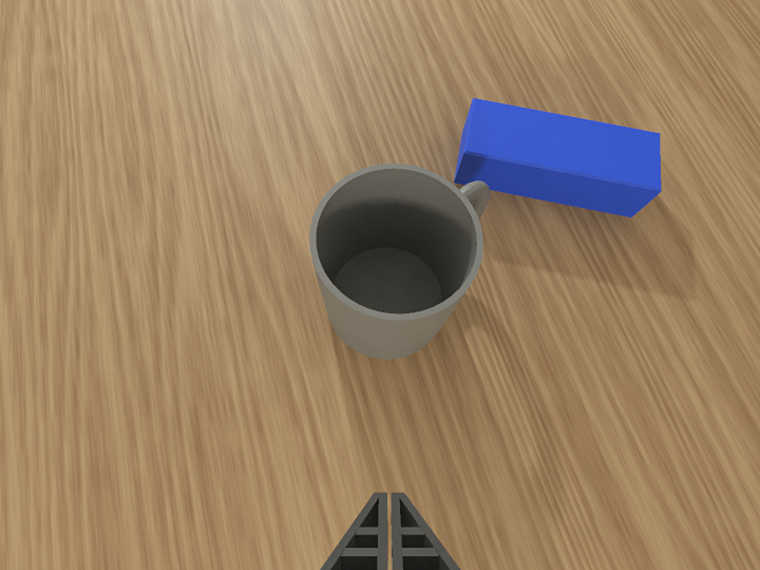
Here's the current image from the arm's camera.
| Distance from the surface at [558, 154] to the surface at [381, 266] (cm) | 12.9 cm |
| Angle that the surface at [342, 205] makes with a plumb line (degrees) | 0 degrees |
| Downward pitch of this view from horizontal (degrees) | 69 degrees |
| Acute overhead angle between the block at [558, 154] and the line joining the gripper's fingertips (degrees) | 12 degrees |
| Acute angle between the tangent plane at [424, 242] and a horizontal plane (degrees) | 89 degrees |
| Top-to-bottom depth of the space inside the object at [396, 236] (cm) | 8.3 cm |
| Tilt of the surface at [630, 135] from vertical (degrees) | 90 degrees |
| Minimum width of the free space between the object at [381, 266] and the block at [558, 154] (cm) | 3.9 cm |
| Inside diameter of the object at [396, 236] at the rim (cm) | 7.0 cm |
